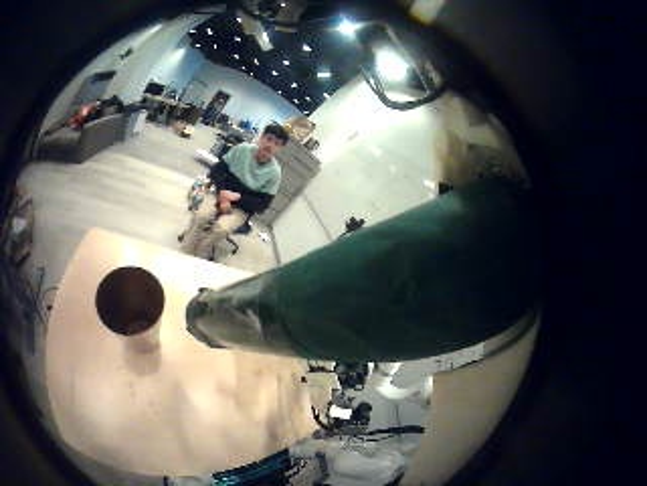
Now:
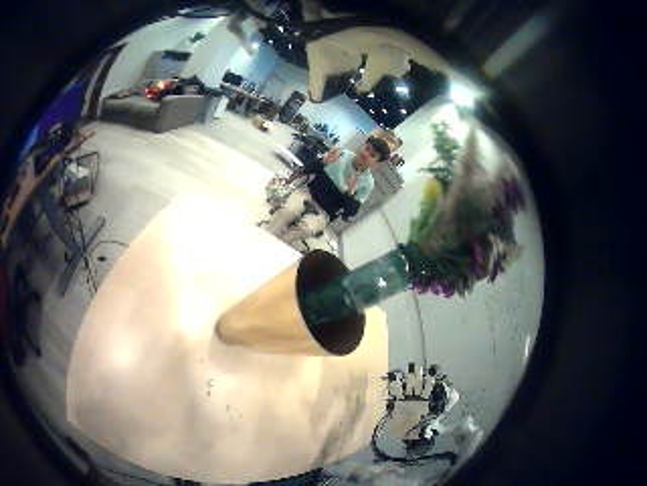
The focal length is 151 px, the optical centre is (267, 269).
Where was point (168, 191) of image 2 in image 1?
[91, 223]
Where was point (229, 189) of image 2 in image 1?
[149, 206]
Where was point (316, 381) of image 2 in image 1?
[233, 370]
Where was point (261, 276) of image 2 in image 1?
hidden
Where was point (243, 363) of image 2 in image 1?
[153, 365]
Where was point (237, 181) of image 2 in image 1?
[157, 195]
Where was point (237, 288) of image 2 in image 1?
hidden
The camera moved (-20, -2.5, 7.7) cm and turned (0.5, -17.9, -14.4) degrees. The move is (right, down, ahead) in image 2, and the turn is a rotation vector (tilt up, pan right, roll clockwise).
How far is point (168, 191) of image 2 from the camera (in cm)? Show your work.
Match in image 1: (91, 223)
Lens distortion: too large to triangulate
Depth ~ 114.1 cm
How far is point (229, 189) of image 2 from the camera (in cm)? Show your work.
Match in image 1: (149, 206)
Lens distortion: too large to triangulate
Depth ~ 156.3 cm
